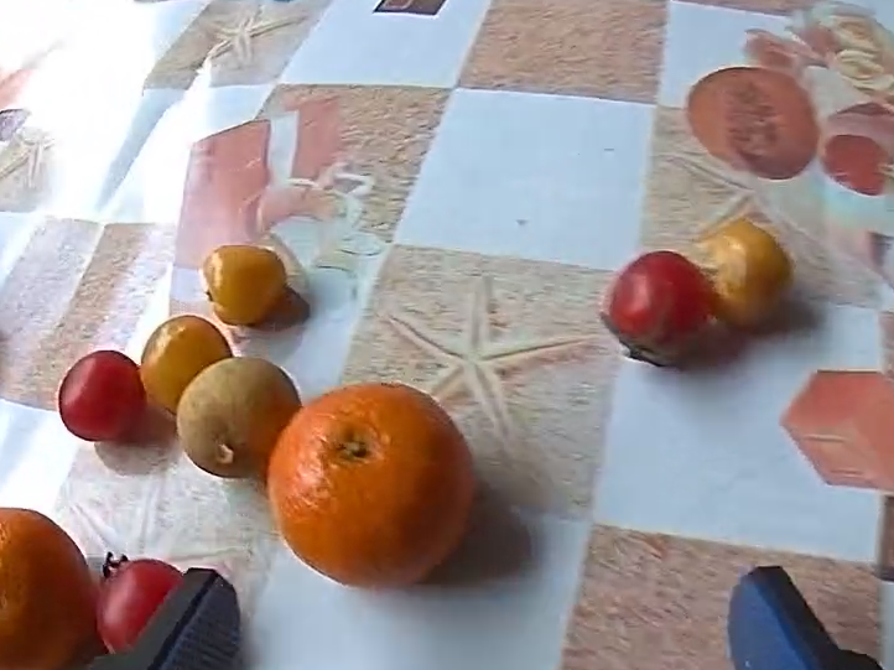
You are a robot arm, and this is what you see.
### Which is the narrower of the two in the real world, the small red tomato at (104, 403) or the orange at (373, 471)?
small red tomato

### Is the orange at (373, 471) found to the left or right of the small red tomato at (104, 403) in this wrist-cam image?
right

